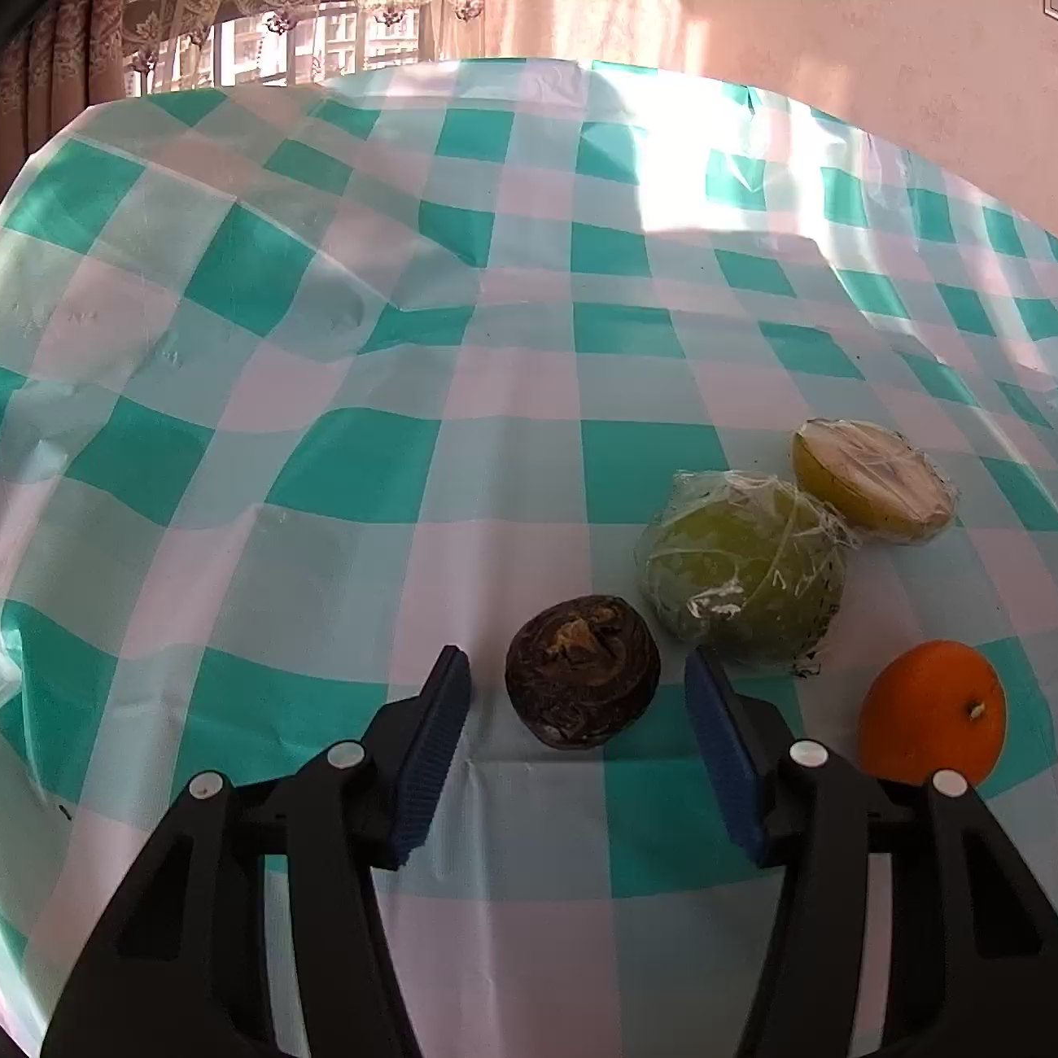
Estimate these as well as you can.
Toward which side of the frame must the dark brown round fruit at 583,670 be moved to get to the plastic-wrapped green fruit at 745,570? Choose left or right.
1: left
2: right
2
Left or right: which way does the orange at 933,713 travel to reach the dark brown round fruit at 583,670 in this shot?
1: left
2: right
1
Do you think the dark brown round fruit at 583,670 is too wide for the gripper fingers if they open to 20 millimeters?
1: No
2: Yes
2
